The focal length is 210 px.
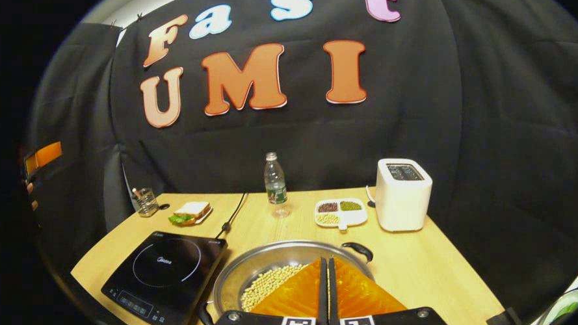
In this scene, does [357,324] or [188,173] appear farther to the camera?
[188,173]

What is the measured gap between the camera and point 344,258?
346mm

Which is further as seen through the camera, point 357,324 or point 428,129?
point 428,129

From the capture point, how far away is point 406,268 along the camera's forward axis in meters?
0.329

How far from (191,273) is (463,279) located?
56.0 centimetres

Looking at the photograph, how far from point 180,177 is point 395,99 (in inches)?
42.33

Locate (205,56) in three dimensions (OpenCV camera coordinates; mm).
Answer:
(-395, -531, 767)

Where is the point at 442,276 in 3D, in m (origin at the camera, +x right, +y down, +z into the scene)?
(0.292, 0.261, 0.269)

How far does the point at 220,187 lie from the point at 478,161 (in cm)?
115.6

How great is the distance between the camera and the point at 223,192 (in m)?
0.951

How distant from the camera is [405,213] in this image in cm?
42.8

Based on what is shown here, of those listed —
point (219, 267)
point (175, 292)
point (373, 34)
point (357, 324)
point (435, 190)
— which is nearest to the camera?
point (357, 324)

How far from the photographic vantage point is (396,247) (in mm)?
400

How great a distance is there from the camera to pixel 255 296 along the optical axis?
0.321 metres

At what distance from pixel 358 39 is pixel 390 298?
903 millimetres

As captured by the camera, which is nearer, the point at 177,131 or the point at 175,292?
the point at 175,292

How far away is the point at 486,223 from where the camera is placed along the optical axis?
509 mm

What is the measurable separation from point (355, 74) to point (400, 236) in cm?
67.4

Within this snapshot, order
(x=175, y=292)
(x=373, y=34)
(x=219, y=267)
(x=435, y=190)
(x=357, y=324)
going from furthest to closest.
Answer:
(x=435, y=190) > (x=373, y=34) > (x=219, y=267) > (x=175, y=292) > (x=357, y=324)

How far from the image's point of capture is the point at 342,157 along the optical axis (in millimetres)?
832

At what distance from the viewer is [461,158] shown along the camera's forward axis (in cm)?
70.1

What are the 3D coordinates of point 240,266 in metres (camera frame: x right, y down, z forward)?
(-0.105, 0.227, 0.358)

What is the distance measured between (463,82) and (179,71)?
1.307m
